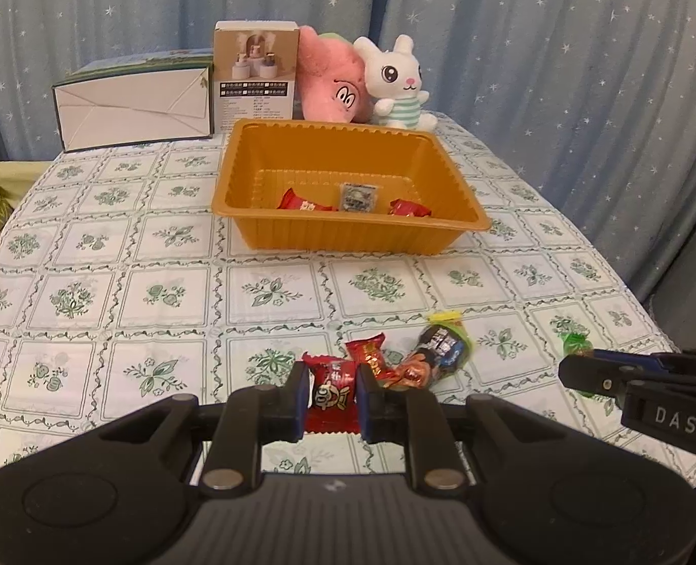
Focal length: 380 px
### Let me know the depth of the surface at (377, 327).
325 mm

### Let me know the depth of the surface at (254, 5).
659 mm

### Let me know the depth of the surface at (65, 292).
291 mm

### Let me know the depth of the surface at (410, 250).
397 mm

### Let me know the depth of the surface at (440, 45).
690 mm

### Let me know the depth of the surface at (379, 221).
334 mm

